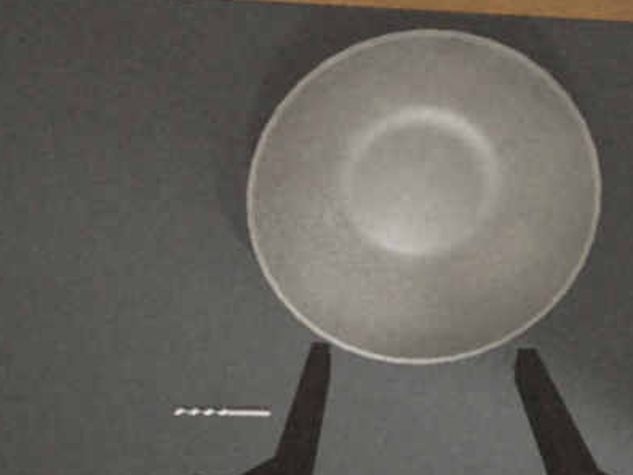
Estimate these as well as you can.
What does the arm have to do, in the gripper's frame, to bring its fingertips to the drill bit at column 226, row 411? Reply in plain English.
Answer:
The move that takes the tool tip to the drill bit at column 226, row 411, in its own frame, is 0.117 meters to the left, 0.155 meters down and 0.143 meters forward.
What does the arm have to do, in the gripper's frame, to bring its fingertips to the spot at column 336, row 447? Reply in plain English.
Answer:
The move that takes the tool tip to the spot at column 336, row 447, in its own frame, is 0.043 meters to the left, 0.187 meters down and 0.149 meters forward.
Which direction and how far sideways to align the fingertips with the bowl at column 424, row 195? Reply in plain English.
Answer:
The arm's lateral step to align the jaws with the bowl at column 424, row 195 is 0.010 meters to the right.
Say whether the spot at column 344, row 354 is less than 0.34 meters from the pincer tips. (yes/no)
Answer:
yes
